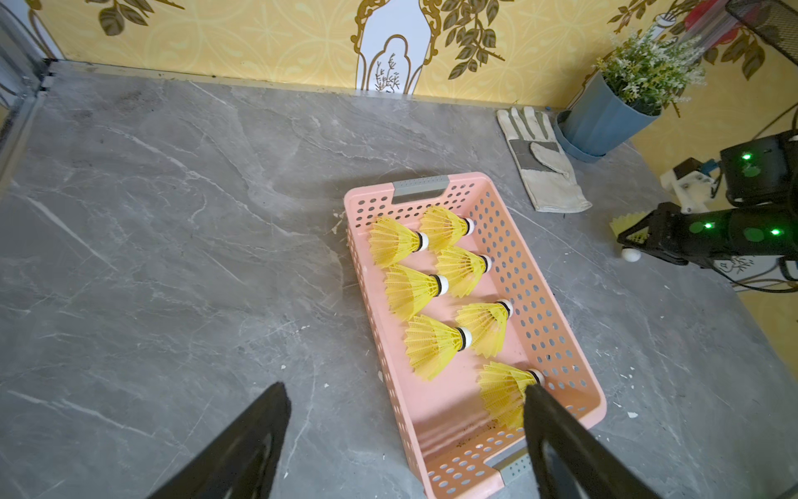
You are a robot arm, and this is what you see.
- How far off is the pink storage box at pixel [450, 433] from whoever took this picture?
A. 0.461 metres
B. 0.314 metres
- B
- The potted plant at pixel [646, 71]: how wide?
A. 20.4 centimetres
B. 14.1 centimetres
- B
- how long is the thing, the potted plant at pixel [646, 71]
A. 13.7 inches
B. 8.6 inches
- A
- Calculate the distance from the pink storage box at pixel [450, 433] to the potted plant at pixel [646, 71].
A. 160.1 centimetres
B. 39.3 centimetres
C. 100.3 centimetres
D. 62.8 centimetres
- D
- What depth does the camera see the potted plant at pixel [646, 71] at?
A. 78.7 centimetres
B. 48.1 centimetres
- B
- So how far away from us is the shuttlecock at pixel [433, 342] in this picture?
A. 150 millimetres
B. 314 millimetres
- B
